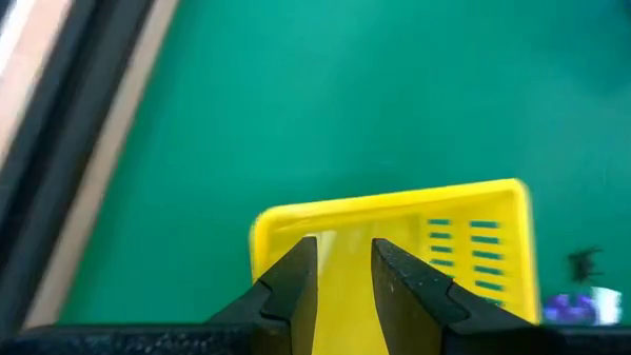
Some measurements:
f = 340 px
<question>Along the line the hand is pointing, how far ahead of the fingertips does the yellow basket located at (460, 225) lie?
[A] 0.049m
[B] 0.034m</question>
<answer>A</answer>
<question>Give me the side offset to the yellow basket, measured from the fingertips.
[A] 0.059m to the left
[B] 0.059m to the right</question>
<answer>B</answer>
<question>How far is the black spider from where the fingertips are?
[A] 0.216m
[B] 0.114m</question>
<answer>A</answer>
